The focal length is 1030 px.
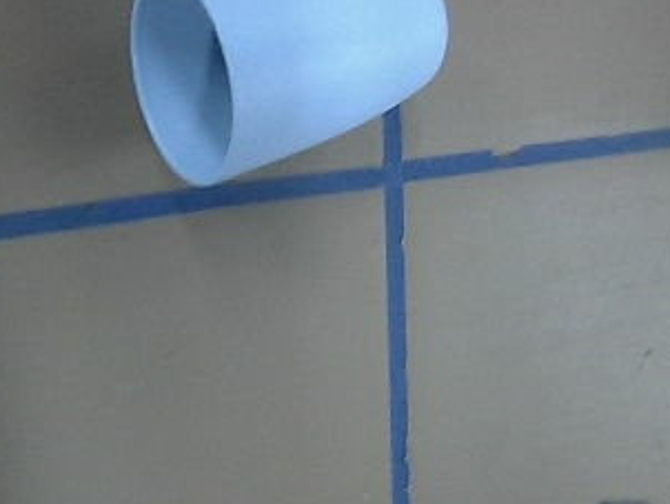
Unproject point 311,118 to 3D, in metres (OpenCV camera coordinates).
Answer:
(-0.009, -0.050, 0.386)

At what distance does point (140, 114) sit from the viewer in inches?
16.21

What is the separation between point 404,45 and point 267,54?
2.61 inches

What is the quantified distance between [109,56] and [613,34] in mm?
273

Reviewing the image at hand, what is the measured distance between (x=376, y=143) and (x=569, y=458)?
198 mm

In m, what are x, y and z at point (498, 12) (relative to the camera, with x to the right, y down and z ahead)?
(0.077, -0.114, 0.508)

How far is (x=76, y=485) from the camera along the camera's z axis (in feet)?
1.318

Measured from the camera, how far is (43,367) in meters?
0.392

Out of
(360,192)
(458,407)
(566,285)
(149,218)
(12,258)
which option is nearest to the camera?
(12,258)

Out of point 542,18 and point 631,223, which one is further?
point 631,223

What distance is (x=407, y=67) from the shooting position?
1.344ft

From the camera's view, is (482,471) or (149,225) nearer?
(149,225)

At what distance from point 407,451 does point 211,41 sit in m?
0.212

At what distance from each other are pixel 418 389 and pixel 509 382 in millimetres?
55

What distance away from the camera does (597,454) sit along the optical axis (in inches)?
21.81

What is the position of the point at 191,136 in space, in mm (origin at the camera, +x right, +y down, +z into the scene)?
(-55, -45, 396)

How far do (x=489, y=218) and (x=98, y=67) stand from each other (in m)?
0.207

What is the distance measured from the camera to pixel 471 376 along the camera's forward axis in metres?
0.508

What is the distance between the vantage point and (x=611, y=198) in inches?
21.75

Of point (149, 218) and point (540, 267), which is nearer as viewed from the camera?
point (149, 218)

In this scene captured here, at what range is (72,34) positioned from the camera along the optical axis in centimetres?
39.5

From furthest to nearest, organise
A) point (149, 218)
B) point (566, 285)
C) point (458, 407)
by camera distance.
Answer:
point (566, 285), point (458, 407), point (149, 218)

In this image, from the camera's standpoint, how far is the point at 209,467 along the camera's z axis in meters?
0.434
